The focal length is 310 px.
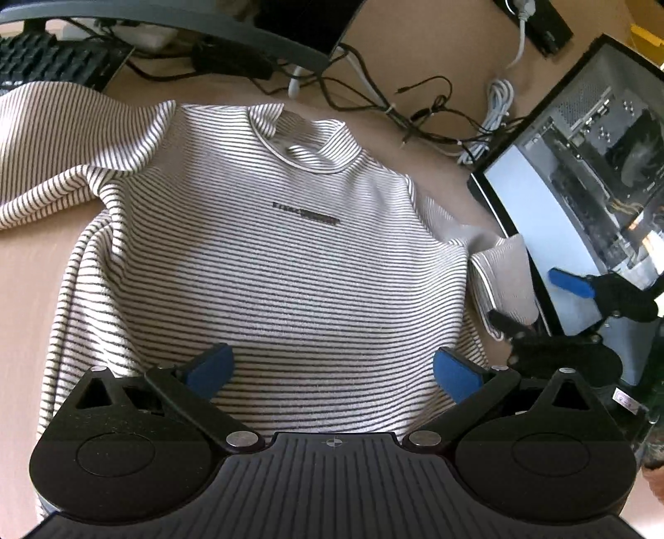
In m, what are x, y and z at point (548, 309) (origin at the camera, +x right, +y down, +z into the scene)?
(0.277, 0.044, 0.330)

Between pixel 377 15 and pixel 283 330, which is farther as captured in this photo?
pixel 377 15

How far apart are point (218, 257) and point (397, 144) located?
1.126 feet

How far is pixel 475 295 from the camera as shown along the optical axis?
302 mm

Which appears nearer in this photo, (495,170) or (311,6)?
(311,6)

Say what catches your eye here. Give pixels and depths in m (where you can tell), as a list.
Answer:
- desk [24, 265]
- striped shirt [265, 257]: 0.207 m

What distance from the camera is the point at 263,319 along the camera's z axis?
0.182 meters

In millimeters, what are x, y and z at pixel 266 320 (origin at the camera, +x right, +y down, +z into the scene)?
(-39, 27, 183)

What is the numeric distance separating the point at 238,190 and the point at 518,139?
0.435 metres

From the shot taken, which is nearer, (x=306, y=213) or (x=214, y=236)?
(x=214, y=236)

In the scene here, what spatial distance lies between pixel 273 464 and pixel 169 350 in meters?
0.115

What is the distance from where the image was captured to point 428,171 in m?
0.435

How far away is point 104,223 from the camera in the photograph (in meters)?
0.159

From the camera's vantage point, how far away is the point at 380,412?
176 mm

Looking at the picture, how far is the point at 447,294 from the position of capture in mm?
245

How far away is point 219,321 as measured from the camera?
0.167 metres

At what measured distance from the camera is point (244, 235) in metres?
0.207

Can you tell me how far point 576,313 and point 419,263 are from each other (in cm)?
22.6
